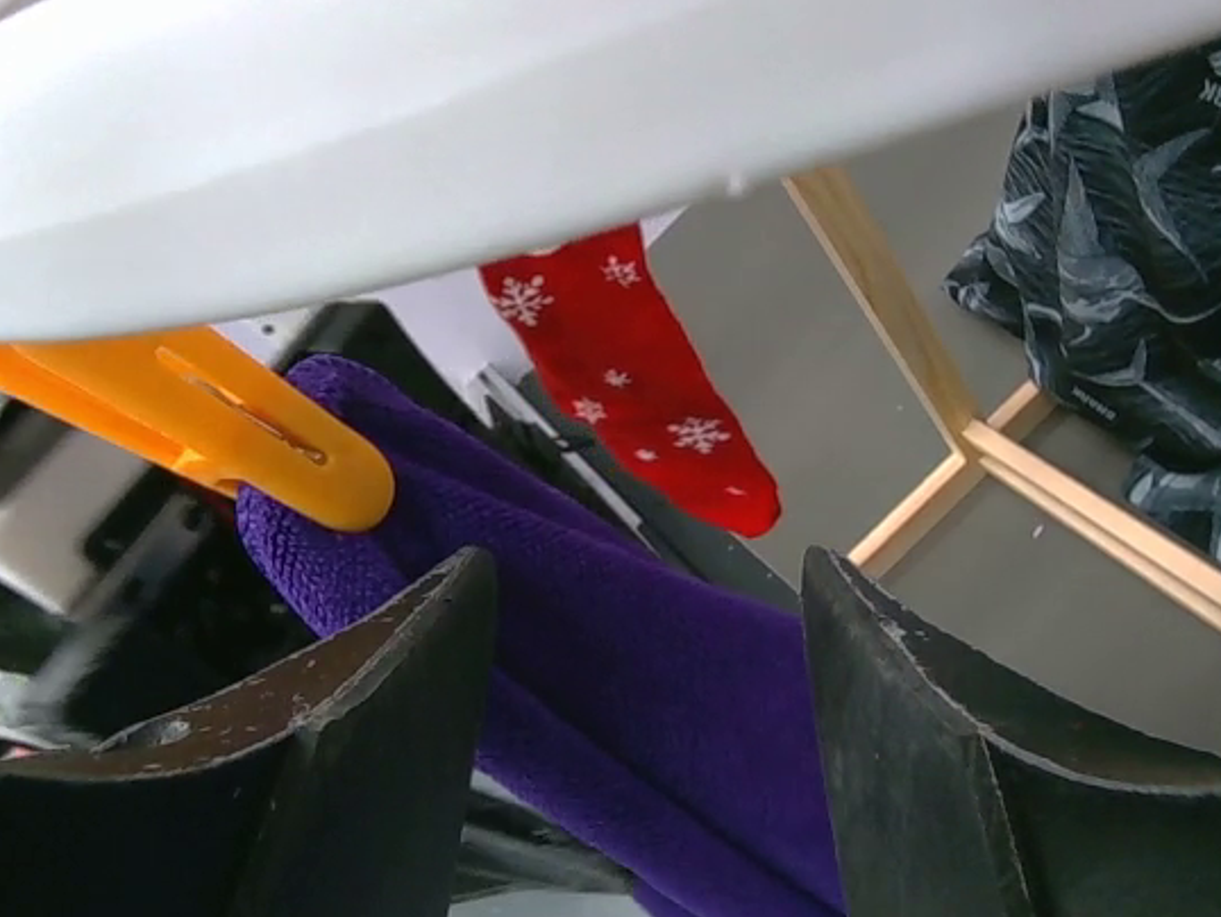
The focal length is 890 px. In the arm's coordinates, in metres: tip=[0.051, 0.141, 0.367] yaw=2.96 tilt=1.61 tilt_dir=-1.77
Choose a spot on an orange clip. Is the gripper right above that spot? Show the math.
Orange clip: pixel (194, 414)
Going straight down, the gripper lands: below the picture
Offset right in the picture ≈ -0.040 m
Offset up in the picture ≈ 0.004 m
Picture right, in the arm's axes = (cos(yaw), sin(yaw)) = (cos(2.96), sin(2.96)) = (-0.984, 0.181)
Picture up, in the arm's axes = (-sin(yaw), cos(yaw)) = (-0.181, -0.984)
Move = offset right × picture right + offset up × picture up = -0.040 × (-0.984, 0.181) + 0.004 × (-0.181, -0.984) = (0.039, -0.011) m
Goal = tip + move = (0.051, 0.141) + (0.039, -0.011) = (0.090, 0.130) m
Length of the move = √(0.039² + (-0.011)²) = 0.041 m
Lined up (within 0.02 m)? 0.041 ≥ 0.02, so no
